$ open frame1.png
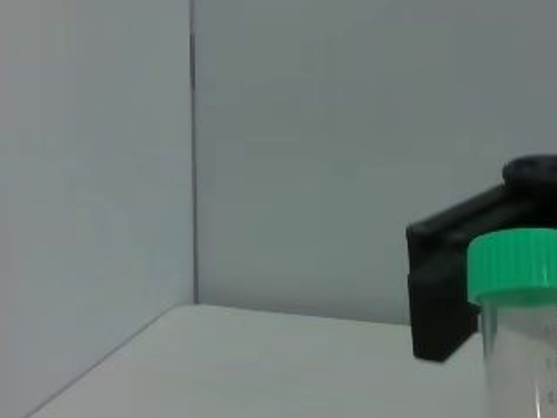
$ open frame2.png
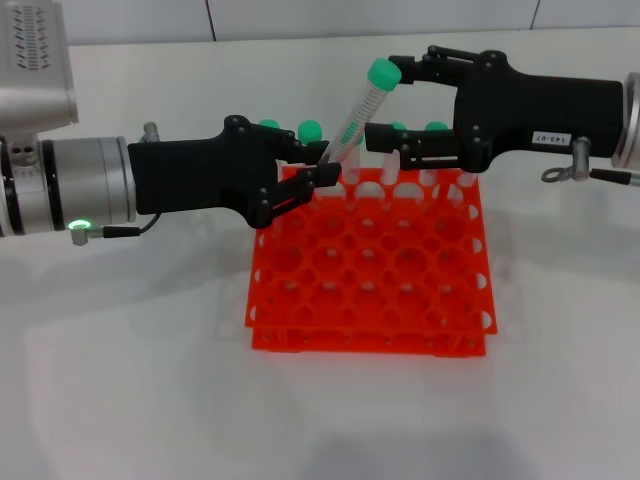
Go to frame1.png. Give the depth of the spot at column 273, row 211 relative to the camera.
~88.9cm
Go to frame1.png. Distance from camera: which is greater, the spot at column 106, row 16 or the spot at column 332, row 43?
the spot at column 332, row 43
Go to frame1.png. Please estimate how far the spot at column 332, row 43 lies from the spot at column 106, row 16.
~19.8cm
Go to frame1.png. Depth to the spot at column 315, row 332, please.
~83.8cm
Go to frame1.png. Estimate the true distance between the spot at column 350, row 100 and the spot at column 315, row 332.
~18.6cm
